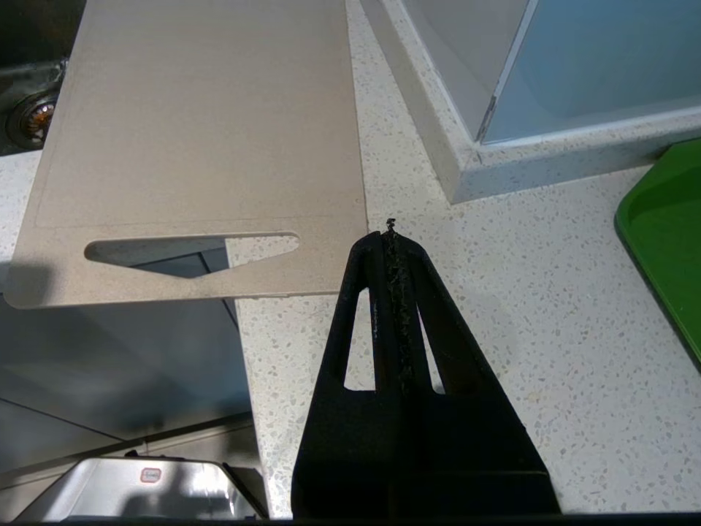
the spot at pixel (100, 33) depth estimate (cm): 43.9
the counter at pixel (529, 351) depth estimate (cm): 31.3
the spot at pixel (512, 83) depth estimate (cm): 28.8
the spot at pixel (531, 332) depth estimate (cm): 32.0
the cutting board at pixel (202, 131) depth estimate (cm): 38.8
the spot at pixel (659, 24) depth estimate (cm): 27.5
